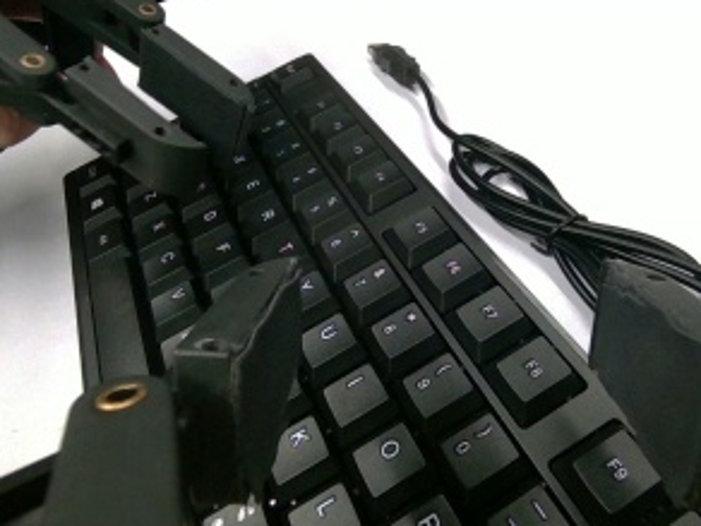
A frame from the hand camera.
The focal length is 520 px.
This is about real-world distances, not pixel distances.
Measured point to point, point (332, 318) and point (649, 111) are 153 mm apart.
The depth of point (370, 174) is 183 mm.
Looking at point (332, 318) and point (649, 111), the one further back is point (649, 111).
Relative to the camera, point (279, 226) sits at a depth of 182 mm.
Of point (596, 344) and point (342, 174), the one sitting further away is point (342, 174).
Point (164, 282) appears at a camera distance of 181 mm.
